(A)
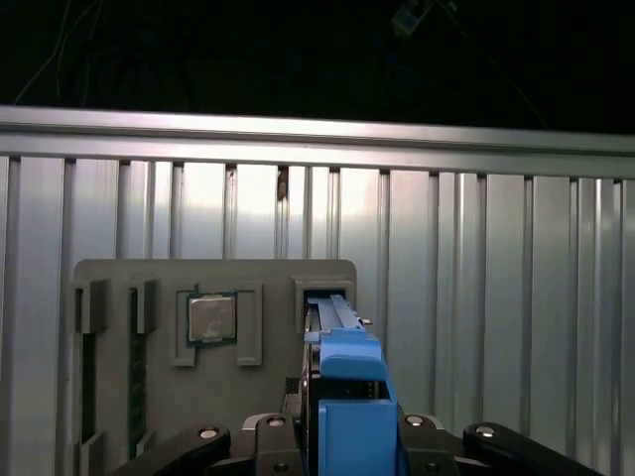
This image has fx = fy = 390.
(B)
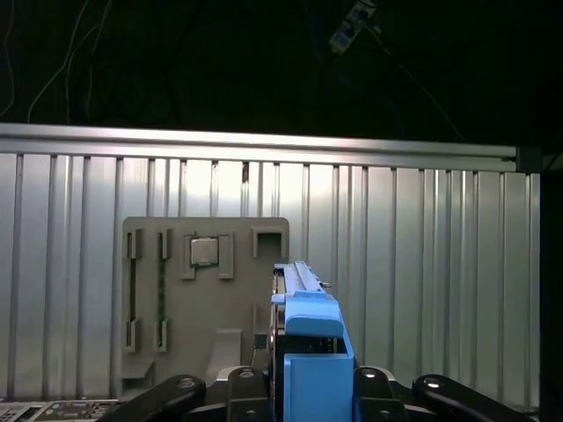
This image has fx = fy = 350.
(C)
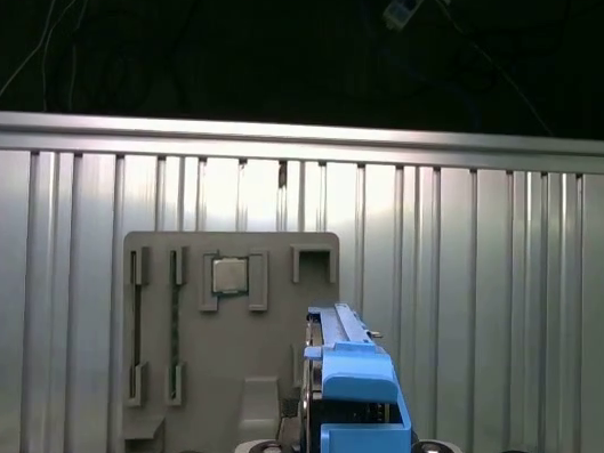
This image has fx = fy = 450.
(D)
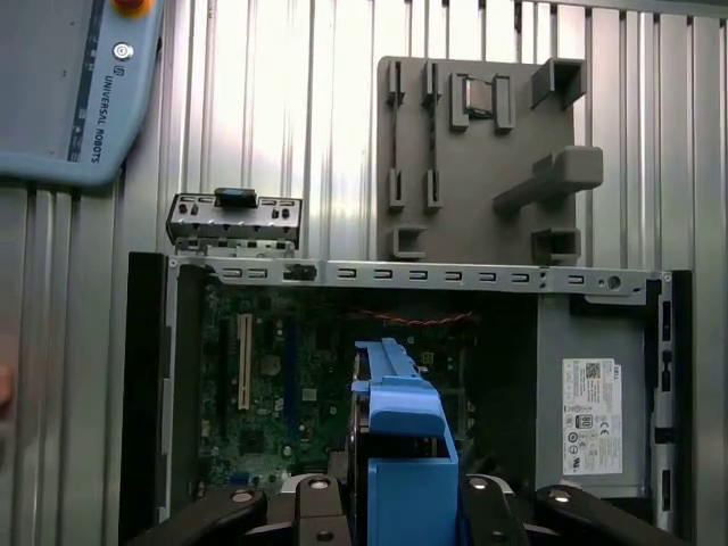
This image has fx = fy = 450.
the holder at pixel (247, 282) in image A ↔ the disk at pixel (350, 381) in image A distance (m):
0.183
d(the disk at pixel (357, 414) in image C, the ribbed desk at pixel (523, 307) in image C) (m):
0.420
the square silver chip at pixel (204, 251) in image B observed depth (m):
0.430
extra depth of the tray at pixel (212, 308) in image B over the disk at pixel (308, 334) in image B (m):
0.322
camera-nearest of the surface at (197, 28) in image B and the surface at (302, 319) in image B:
surface at (302, 319) in image B
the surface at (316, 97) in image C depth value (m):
1.325
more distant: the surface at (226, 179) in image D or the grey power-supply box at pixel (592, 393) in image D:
surface at (226, 179) in image D
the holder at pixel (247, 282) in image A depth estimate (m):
0.288
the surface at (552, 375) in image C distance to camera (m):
0.463
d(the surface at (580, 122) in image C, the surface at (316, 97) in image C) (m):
0.818
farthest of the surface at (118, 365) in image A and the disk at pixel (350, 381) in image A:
surface at (118, 365) in image A
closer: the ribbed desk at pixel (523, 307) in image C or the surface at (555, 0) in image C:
ribbed desk at pixel (523, 307) in image C
